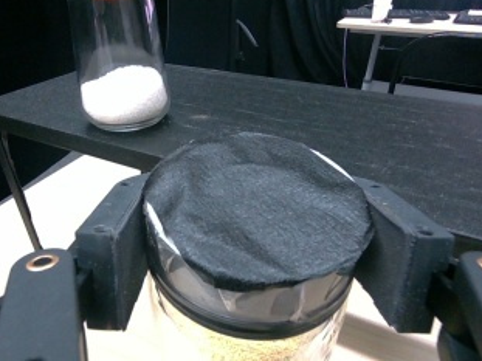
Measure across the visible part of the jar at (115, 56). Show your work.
Real span: about 5.7 cm
Opposite edges: (76, 63), (160, 50)
Span in pixels = sqrt((160 - 76)^2 + (63 - 50)^2) = 85 px
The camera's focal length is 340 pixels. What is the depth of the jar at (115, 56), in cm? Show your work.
Depth = focal length * real span / span in pixels = 340 * 5.7 / 85 = 22.8 cm
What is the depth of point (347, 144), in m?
0.23
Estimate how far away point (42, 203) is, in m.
0.53
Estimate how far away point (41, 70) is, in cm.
131.4
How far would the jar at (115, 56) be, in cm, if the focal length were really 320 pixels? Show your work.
Depth = focal length * real span / span in pixels = 320 * 5.7 / 85 = 21.5 cm
